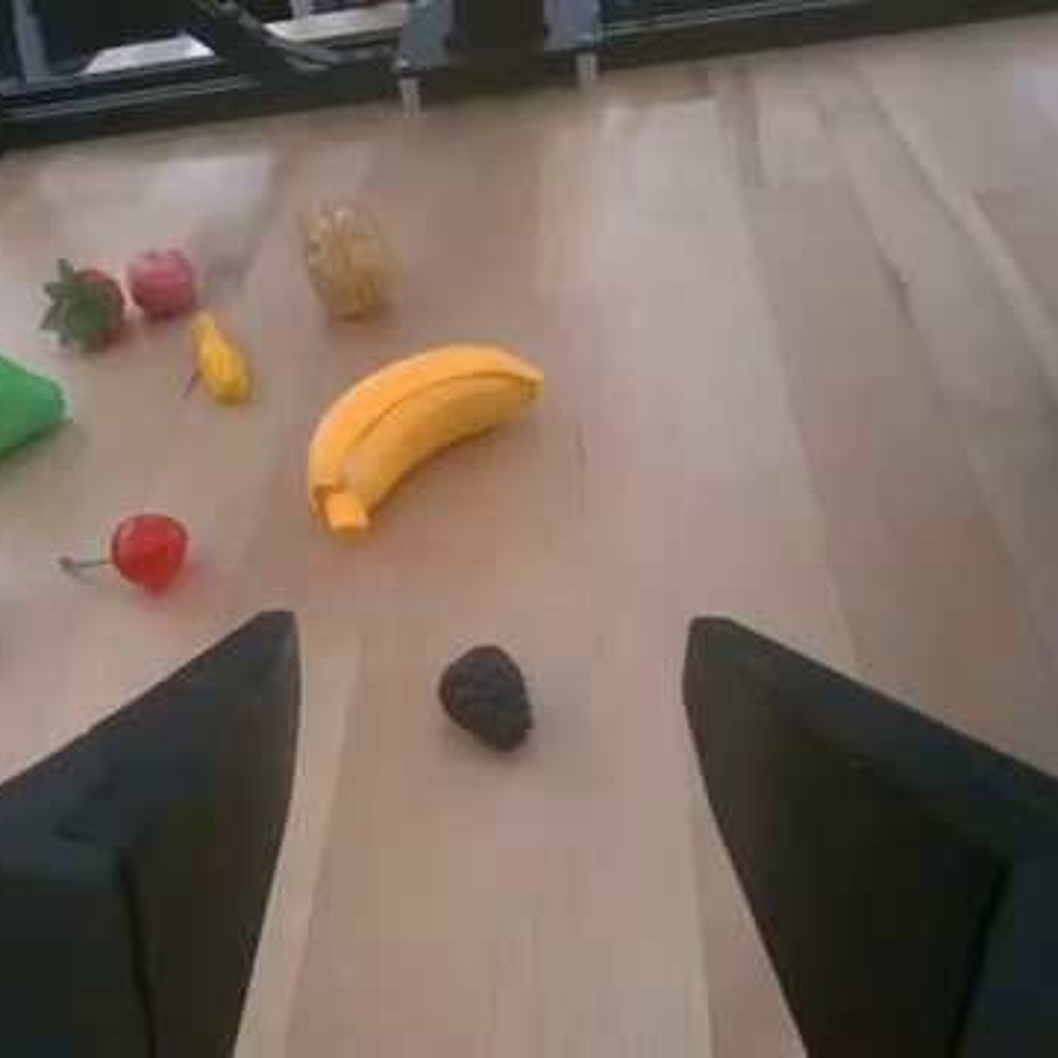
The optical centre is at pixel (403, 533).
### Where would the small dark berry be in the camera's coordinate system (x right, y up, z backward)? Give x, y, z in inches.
(0.9, -1.7, -10.1)

